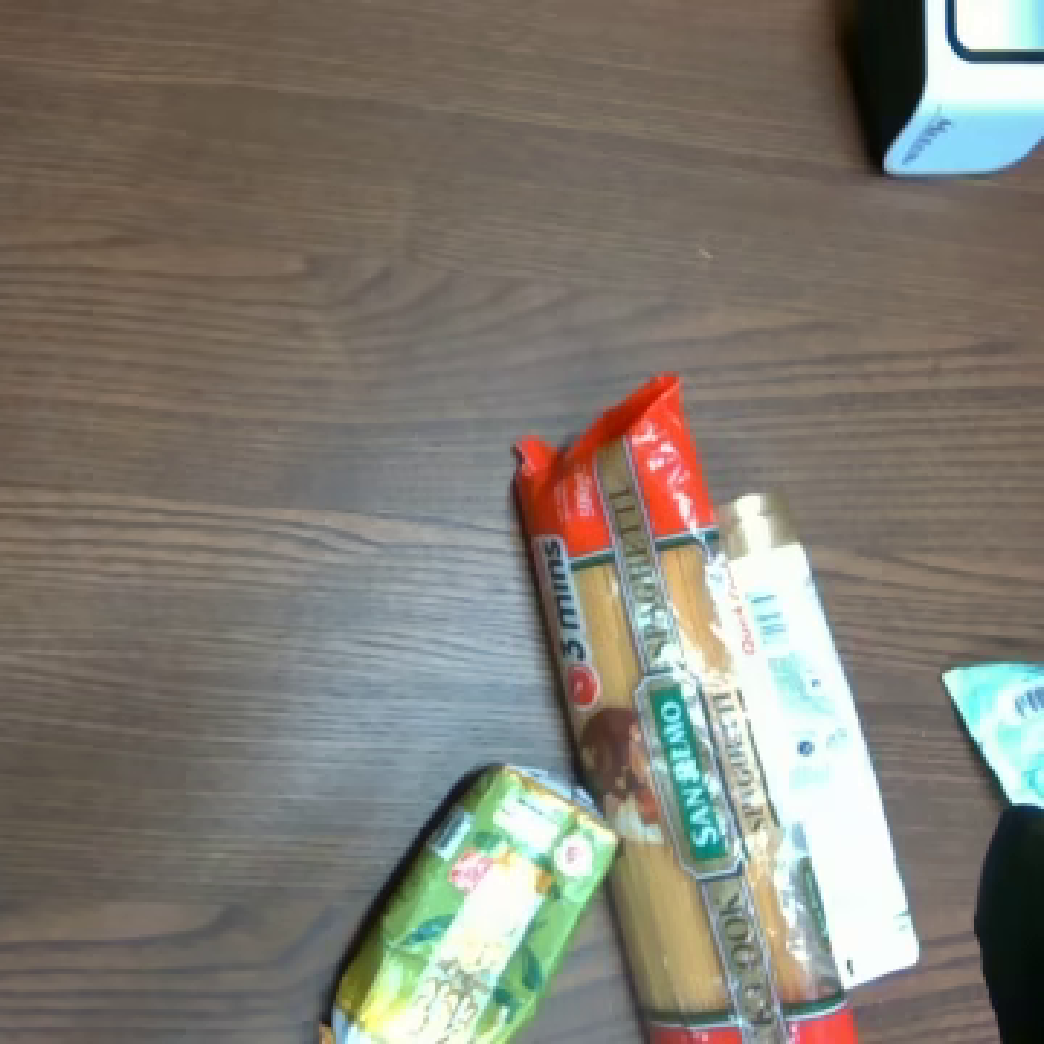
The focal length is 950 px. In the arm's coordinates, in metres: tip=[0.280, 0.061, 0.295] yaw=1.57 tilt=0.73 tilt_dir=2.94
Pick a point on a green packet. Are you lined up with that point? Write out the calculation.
Green packet: at (448, 972)
Where the gripper would land, going straight down: (326, 791)
Offset right in the image ~ 0.047 m
Offset up in the image ~ -0.065 m
Image right, in the arm's axes = (cos(yaw), sin(yaw)) = (cos(1.57), sin(1.57)) = (0.001, 1.000)
Image up, in the arm's axes = (-sin(yaw), cos(yaw)) = (-1.000, 0.001)
Move = offset right * image right + offset up * image up = 0.047 * (0.001, 1.000) + (-0.065) * (-1.000, 0.001) = (0.065, 0.047) m
Target = tip + move = (0.280, 0.061) + (0.065, 0.047) = (0.345, 0.108) m
Distance to move = sqrt(0.065**2 + 0.047**2) = 0.080 m
Lined up (within 0.02 m)? 0.080 >= 0.02, so no
